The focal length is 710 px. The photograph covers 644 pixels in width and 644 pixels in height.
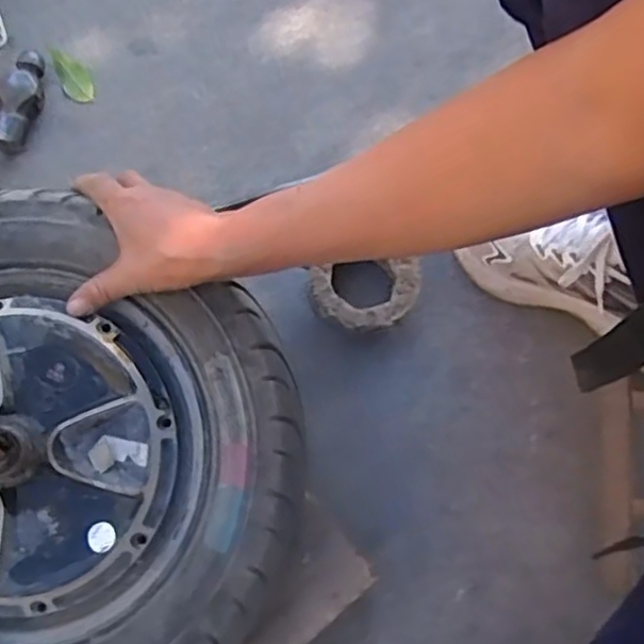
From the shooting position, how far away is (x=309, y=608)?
0.550m

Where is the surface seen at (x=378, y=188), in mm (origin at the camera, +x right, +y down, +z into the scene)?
(30, -77, 428)

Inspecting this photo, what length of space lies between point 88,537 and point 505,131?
0.359m

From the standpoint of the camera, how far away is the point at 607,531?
0.654 m

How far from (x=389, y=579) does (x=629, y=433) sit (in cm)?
24.9

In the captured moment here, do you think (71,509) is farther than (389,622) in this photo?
No

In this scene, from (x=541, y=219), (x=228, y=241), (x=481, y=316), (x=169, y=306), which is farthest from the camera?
(x=481, y=316)

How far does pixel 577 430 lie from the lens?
0.684 meters

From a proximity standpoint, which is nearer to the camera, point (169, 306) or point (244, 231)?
point (244, 231)

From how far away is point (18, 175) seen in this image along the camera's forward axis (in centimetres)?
69.4

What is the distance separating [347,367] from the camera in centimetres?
69.1

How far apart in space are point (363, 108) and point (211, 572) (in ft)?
1.644

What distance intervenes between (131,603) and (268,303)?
1.030 feet

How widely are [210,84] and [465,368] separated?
0.395 m

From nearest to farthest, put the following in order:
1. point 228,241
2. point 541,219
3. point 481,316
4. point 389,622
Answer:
point 541,219 → point 228,241 → point 389,622 → point 481,316

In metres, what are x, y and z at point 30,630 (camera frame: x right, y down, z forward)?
(-0.203, 0.215, 0.462)

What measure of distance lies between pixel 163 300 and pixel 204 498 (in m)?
0.143

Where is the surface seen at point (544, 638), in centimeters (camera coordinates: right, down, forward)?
(18.6, 27.3, 63.8)

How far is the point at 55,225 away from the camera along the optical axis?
1.640 feet

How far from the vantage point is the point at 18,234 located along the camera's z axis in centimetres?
49.7

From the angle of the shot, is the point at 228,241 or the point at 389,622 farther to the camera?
the point at 389,622

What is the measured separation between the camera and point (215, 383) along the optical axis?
497mm

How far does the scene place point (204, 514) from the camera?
482 mm
